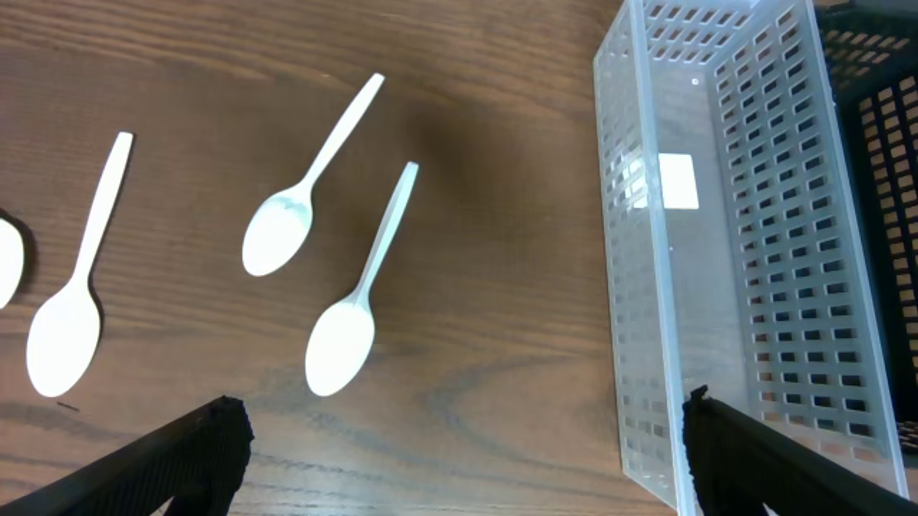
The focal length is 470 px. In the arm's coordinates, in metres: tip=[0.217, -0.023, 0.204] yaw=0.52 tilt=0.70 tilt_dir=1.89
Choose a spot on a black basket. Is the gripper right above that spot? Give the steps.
Black basket: at (868, 35)
Where the gripper would land: (406, 385)
Offset right in the image ≈ 0.329 m
Offset up in the image ≈ 0.254 m
Image right, in the arm's axes = (cos(yaw), sin(yaw)) = (cos(0.52), sin(0.52)) = (0.868, 0.497)
Image up, in the arm's axes = (-sin(yaw), cos(yaw)) = (-0.497, 0.868)
Move = offset right × image right + offset up × image up = 0.329 × (0.868, 0.497) + 0.254 × (-0.497, 0.868) = (0.159, 0.384) m
Target = tip + move = (0.217, -0.023) + (0.159, 0.384) = (0.376, 0.361) m
Length of the move = √(0.159² + 0.384²) = 0.416 m
Lined up (within 0.02 m)? 0.416 ≥ 0.02, so no
